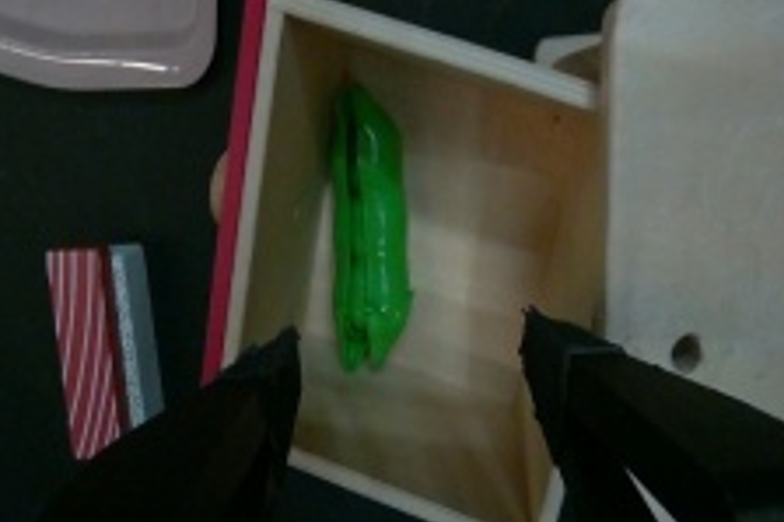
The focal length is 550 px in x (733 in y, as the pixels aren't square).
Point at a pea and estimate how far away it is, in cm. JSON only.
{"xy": [365, 222], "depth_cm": 23.6}
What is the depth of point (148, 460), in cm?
8.6
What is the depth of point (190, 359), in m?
0.273
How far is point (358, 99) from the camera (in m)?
0.232
